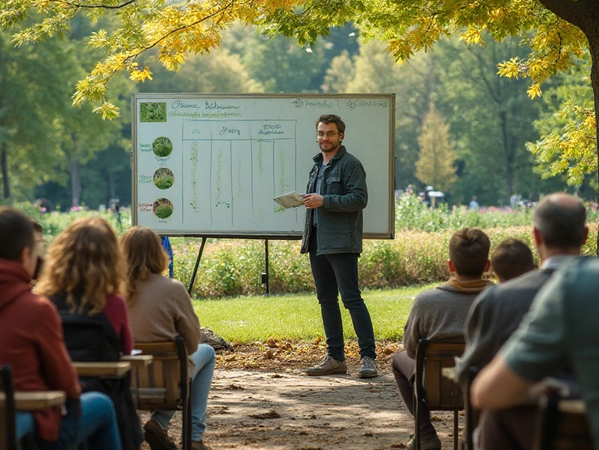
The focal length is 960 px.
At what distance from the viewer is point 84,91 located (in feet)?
30.3

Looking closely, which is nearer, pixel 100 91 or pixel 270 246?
pixel 100 91

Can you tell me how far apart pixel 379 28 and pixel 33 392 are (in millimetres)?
7278

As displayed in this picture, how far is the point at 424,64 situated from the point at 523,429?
64.8 m

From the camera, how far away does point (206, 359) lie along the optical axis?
5.79 m

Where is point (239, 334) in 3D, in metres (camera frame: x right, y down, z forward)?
(-0.69, 1.25, 10.91)

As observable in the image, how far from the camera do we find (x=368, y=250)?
682 inches

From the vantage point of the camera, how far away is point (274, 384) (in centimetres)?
836

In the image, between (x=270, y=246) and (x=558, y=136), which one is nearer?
(x=558, y=136)

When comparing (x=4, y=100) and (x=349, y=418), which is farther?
(x=4, y=100)

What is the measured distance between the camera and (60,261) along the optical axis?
14.2 feet

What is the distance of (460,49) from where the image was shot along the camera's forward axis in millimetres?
57927

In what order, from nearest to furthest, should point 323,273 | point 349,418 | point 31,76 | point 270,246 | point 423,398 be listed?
point 423,398 < point 349,418 < point 323,273 < point 270,246 < point 31,76

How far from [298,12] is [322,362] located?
12.6 ft

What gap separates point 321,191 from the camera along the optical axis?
28.2 ft

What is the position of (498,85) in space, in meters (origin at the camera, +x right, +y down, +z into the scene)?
(11.69, -8.23, 56.95)

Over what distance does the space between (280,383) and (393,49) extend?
389cm

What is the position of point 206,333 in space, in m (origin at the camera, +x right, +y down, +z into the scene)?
(-0.99, 1.15, 10.17)

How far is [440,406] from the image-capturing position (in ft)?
17.0

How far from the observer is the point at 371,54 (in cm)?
5876

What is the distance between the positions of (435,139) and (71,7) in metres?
47.7

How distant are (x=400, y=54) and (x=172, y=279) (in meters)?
5.56

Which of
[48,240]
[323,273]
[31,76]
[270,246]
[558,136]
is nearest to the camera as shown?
[323,273]
